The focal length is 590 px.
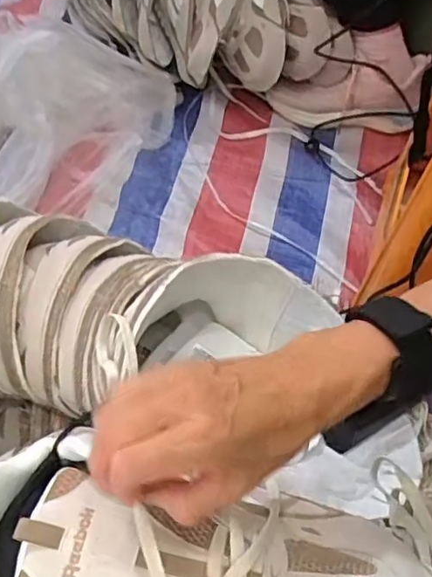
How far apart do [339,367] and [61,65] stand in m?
0.743

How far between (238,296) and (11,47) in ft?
1.904

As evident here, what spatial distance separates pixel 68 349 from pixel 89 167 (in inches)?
18.56

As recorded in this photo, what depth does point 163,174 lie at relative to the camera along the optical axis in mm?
940

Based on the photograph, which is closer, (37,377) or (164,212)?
(37,377)

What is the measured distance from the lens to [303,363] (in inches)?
11.99

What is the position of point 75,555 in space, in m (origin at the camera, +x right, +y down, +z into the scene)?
(-0.075, 0.142, 0.308)

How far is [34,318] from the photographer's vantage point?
0.489 m

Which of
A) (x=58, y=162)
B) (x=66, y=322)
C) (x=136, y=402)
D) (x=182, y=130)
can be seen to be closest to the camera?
(x=136, y=402)

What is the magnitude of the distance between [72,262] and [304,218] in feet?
1.525

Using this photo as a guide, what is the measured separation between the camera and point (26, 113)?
0.848 meters

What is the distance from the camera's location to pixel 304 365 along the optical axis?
30.4cm

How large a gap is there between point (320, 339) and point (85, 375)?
0.228 metres

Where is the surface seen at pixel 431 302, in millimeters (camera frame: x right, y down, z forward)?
(117, 8, 320)

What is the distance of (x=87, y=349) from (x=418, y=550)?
0.917ft

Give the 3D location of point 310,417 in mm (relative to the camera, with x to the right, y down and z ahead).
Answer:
(47, 64, 289)

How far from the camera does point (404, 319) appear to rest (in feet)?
0.995

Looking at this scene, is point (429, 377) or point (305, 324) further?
point (305, 324)

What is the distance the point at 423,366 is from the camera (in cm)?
30.9

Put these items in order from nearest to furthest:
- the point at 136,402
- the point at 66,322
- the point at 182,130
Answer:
the point at 136,402 < the point at 66,322 < the point at 182,130

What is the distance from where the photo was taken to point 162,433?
26.3cm

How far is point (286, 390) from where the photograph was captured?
288 millimetres
